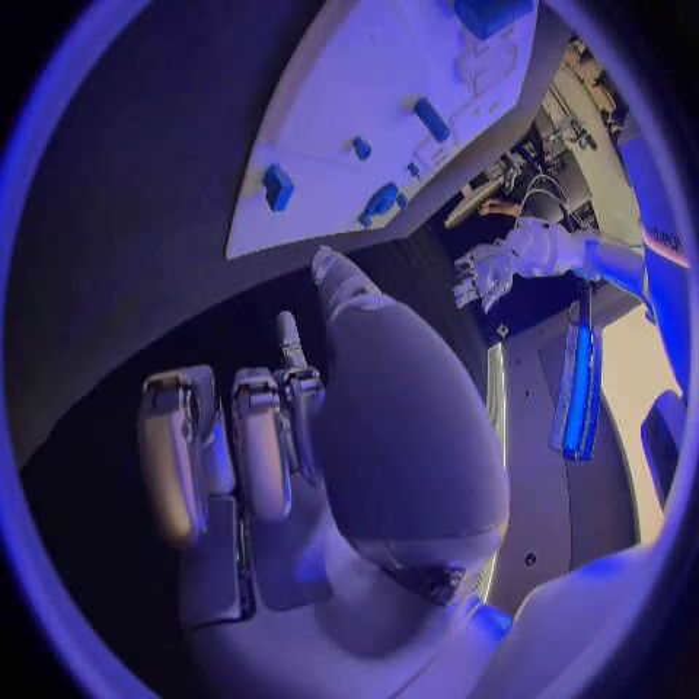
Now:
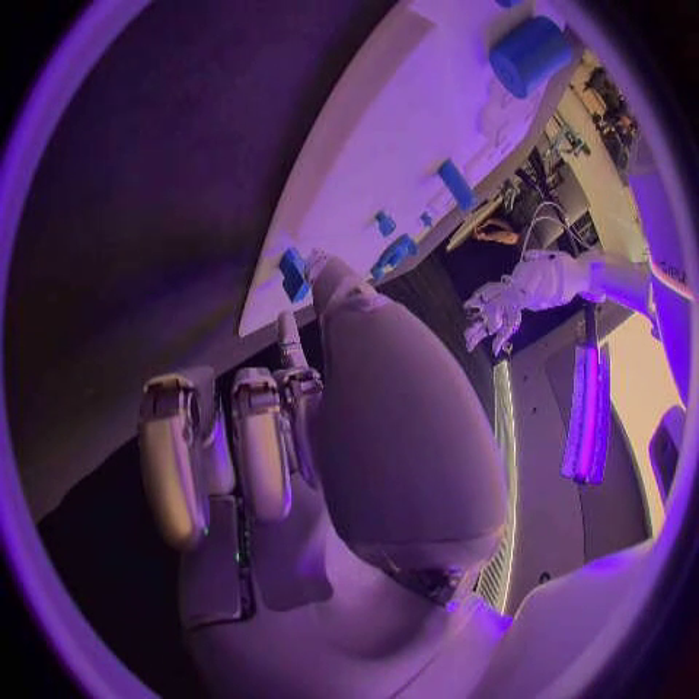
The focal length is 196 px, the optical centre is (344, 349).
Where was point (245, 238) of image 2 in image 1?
[235, 151]
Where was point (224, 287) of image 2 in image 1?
[215, 199]
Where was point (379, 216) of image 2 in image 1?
[356, 141]
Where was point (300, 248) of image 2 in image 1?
[283, 162]
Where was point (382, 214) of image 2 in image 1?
[358, 139]
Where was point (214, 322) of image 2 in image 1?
[204, 238]
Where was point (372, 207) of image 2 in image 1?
[350, 131]
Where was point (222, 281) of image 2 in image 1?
[212, 193]
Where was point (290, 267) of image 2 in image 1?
[273, 180]
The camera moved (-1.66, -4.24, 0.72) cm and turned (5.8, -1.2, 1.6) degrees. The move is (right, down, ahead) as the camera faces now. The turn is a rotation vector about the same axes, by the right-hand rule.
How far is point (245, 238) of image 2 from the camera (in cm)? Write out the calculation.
Match in image 1: (235, 151)
Lens distortion: too large to triangulate
Depth by eye ≈ 9.7 cm
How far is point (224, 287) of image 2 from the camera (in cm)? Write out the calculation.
Match in image 1: (215, 199)
Lens distortion: too large to triangulate
Depth by eye ≈ 11.6 cm
